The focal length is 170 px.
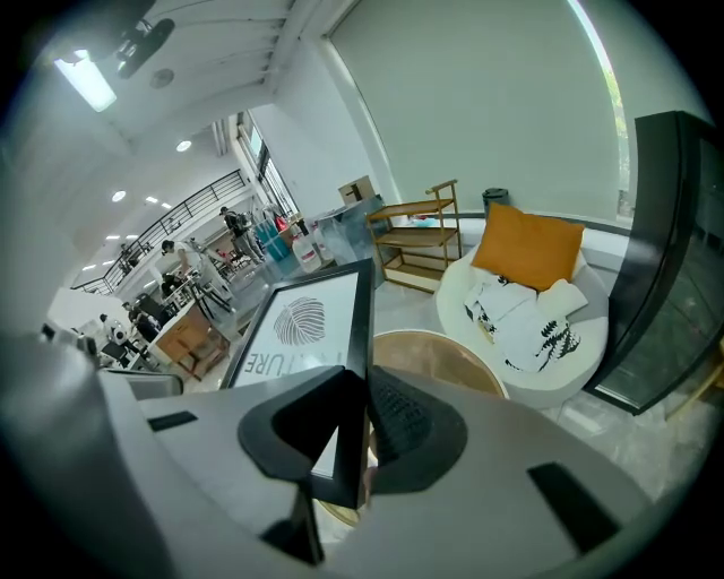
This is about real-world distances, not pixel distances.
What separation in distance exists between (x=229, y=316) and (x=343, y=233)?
2.118 meters

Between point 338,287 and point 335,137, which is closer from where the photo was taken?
point 338,287

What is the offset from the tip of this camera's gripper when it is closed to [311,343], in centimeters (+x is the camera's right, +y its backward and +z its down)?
(-3.3, -2.6, -0.5)

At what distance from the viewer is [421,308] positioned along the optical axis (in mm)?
1254

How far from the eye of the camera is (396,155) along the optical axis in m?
1.315

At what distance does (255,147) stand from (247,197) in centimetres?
257.1

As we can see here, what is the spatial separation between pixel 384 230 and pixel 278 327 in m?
1.557

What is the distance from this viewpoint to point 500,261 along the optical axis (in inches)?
30.43

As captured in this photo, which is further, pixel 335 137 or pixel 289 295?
pixel 335 137

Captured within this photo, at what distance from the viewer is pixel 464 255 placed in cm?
120.1

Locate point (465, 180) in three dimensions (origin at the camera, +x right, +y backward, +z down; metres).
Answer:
(0.784, -1.041, -0.775)

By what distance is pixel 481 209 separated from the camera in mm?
1087

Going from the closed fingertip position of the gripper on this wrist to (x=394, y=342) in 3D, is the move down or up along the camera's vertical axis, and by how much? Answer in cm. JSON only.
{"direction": "down", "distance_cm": 16.8}

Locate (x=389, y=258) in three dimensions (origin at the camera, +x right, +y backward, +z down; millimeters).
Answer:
(291, -1671, -256)

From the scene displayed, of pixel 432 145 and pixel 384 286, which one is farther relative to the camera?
pixel 384 286

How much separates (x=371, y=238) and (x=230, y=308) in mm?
2505

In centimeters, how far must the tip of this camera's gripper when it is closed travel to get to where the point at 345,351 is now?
1.5

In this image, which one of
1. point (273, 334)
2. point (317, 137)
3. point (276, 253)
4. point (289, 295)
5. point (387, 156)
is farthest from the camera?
point (276, 253)

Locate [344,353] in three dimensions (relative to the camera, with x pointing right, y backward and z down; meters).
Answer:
(-0.012, -0.120, 0.051)

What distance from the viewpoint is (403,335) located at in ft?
1.978

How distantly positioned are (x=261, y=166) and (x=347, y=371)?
604.6 centimetres

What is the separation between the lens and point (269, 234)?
3162mm

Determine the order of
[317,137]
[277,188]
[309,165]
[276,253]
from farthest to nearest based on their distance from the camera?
1. [277,188]
2. [276,253]
3. [309,165]
4. [317,137]

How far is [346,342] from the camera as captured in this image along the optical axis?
0.124m

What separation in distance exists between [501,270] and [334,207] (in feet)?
7.031

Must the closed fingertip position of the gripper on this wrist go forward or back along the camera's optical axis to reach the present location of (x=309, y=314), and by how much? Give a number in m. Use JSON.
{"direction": "forward", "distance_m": 0.041}

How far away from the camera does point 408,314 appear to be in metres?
1.257
